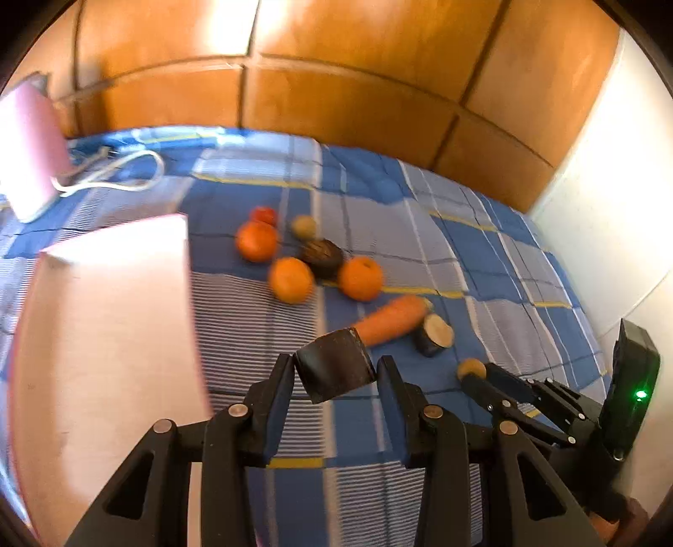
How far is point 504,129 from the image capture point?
0.382 meters

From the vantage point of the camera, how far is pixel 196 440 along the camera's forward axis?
6.5cm

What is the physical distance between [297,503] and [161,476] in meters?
0.119

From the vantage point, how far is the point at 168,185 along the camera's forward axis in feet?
0.874

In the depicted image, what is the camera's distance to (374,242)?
293mm

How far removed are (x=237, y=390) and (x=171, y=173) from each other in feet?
1.017

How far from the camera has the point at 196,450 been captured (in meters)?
0.062

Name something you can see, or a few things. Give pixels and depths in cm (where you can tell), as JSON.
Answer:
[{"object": "white wall", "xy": [610, 211]}, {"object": "pink box", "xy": [105, 328]}, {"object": "white cord", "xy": [133, 188]}, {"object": "dark round fruit", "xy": [322, 257], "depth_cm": 23.3}, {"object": "small tomato", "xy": [264, 216], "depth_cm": 24.9}, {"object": "carrot", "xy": [391, 320], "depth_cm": 20.5}]

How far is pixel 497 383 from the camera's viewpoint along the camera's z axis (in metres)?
0.188

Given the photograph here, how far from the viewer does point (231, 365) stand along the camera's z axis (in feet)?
0.562

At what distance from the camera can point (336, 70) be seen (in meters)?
0.306

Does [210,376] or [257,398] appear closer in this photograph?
[257,398]

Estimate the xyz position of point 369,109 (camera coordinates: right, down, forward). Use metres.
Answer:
(0.063, -0.324, 0.370)

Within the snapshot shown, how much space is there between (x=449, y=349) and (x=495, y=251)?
0.786ft

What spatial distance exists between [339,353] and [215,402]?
0.334ft

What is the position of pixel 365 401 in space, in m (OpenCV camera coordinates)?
(0.023, 0.080, 0.180)

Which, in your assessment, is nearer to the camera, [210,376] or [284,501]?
[284,501]

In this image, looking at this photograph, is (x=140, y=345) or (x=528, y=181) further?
(x=528, y=181)
